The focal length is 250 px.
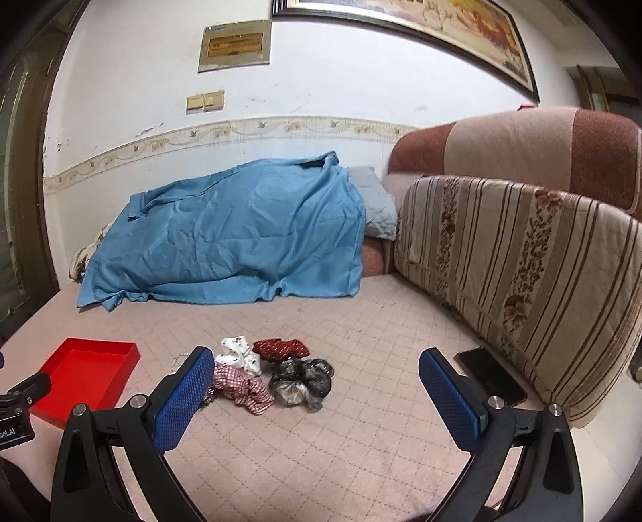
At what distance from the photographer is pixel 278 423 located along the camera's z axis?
0.300 meters

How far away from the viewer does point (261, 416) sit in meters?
0.310

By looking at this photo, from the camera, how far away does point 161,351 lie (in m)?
0.426

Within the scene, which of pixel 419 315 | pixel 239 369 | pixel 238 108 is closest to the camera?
pixel 239 369

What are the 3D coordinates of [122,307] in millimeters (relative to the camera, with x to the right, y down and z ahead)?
(-590, 91, 576)

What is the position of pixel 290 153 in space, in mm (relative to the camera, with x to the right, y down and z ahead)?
(-108, -510, 920)

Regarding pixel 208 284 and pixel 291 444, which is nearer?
pixel 291 444

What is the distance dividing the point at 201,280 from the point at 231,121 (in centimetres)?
67.6

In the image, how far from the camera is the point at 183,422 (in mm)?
70

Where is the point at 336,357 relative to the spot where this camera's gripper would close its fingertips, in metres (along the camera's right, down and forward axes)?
(0.036, 0.111, 0.307)

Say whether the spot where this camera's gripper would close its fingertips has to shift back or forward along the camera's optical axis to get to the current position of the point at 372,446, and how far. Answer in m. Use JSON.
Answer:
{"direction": "forward", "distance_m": 0.127}

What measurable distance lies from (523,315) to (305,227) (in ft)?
1.936

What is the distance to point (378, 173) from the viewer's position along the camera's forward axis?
100.2 cm

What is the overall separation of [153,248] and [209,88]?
0.727 meters

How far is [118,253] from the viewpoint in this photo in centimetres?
63.5

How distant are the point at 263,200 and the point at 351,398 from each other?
0.567 meters

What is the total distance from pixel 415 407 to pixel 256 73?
1228mm

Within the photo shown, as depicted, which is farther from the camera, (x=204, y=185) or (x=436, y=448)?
(x=204, y=185)

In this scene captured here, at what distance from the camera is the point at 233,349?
350 millimetres

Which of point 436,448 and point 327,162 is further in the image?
point 327,162

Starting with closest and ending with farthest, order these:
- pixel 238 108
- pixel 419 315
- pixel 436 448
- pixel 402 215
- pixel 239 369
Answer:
pixel 436 448 → pixel 239 369 → pixel 419 315 → pixel 402 215 → pixel 238 108

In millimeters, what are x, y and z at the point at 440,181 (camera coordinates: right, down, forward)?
(318, -247, 541)

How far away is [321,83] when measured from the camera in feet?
2.702

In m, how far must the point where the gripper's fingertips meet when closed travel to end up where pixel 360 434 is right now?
0.232

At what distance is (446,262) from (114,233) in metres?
1.139

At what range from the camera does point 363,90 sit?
0.857 metres

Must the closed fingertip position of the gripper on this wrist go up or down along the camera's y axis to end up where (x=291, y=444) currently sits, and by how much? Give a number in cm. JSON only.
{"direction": "down", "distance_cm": 17.9}
